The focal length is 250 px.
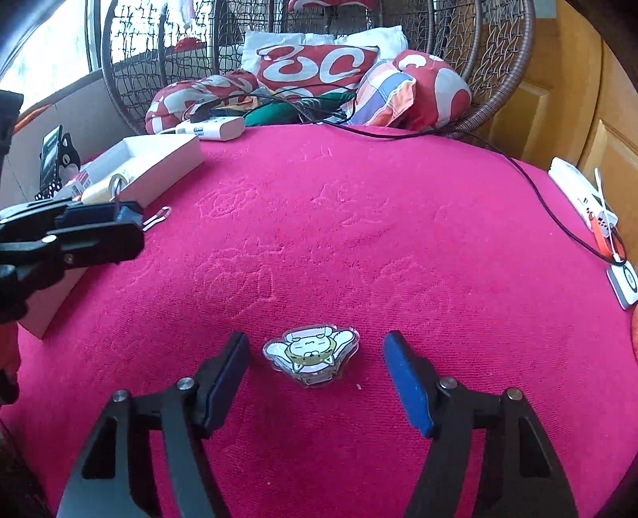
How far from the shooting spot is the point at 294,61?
54.5 cm

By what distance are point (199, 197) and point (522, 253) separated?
0.987ft

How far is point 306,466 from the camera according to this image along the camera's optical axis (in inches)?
3.30

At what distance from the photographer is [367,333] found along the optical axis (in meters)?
0.125

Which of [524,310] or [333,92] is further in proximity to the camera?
[333,92]

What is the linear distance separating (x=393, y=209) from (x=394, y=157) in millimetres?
102

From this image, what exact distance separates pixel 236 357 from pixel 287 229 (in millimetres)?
109

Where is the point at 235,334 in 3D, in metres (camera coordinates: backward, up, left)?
(-0.107, -0.031, 0.038)

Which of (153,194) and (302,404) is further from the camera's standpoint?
(153,194)

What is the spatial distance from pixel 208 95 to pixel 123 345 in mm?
558

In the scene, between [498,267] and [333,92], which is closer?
[498,267]

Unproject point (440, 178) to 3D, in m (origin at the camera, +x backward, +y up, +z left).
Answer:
(-0.219, 0.094, -0.128)

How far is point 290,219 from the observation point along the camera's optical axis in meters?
0.186

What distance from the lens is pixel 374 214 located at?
18.5cm

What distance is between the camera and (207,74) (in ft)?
1.822

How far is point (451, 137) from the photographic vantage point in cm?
29.5

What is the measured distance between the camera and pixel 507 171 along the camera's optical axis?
0.238 metres
